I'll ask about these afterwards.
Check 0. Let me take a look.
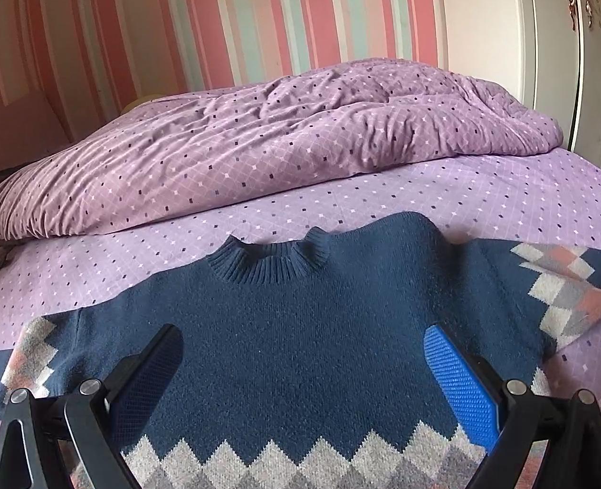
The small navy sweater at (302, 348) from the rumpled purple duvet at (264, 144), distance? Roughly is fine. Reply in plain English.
Approximately 40 centimetres.

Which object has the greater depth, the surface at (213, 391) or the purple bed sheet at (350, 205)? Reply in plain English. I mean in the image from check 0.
It would be the purple bed sheet at (350, 205).

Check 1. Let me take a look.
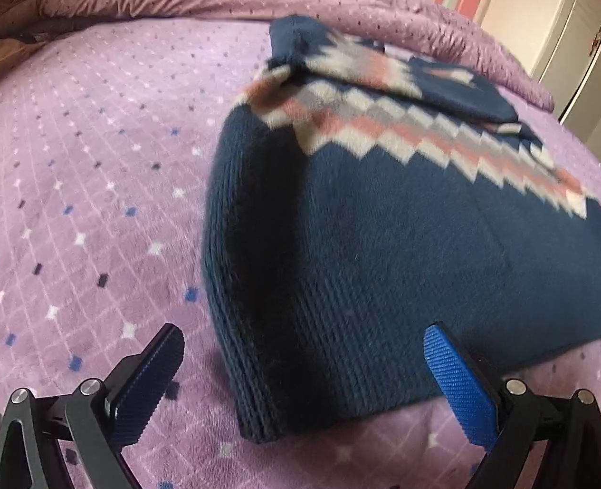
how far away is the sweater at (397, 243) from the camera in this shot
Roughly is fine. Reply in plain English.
About 18 centimetres.

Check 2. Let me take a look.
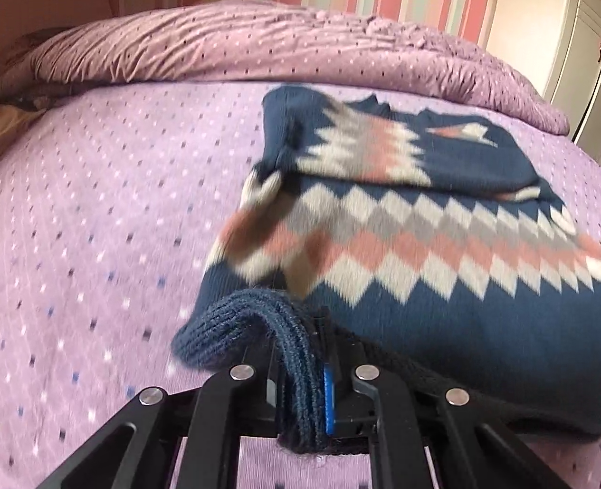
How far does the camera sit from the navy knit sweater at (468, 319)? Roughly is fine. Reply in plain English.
22 centimetres, roughly.

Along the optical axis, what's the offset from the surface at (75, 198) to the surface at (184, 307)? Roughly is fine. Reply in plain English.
Just about -8 centimetres.

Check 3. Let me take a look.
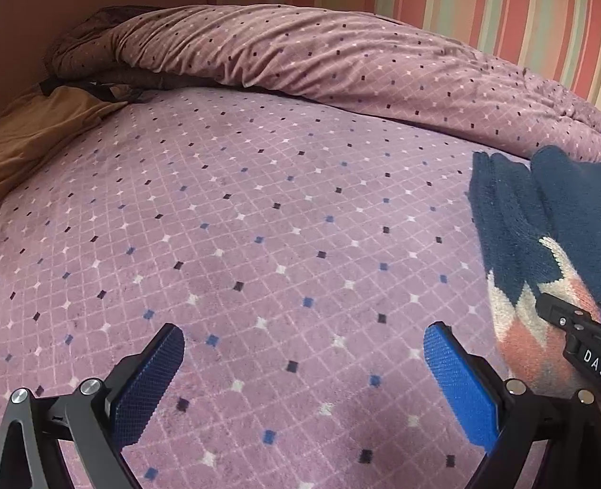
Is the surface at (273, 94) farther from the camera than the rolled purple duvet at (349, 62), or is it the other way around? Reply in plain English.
That's the surface at (273, 94).

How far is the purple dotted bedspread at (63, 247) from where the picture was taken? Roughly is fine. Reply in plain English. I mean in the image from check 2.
Looks like 25 centimetres.

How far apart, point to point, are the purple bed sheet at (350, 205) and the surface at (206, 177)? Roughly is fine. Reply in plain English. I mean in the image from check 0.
Around 27 centimetres.

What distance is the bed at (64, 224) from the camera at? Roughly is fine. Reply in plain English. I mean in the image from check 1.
15 centimetres.

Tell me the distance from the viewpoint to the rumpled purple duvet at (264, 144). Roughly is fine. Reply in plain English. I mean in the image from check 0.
It's 54 centimetres away.

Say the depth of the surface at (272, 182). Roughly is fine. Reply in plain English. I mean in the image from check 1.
Somewhere near 18 centimetres.

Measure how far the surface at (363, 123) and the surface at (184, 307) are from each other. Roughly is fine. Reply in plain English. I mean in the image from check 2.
Best guess: 35 centimetres.

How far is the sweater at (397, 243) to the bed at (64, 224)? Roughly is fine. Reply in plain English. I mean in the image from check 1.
They're about 22 centimetres apart.

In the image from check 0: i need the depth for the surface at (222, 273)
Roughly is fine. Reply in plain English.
38 centimetres.

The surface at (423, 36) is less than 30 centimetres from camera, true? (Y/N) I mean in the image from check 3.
N

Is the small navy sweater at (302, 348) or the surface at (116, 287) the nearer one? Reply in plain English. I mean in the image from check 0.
The small navy sweater at (302, 348) is closer to the camera.

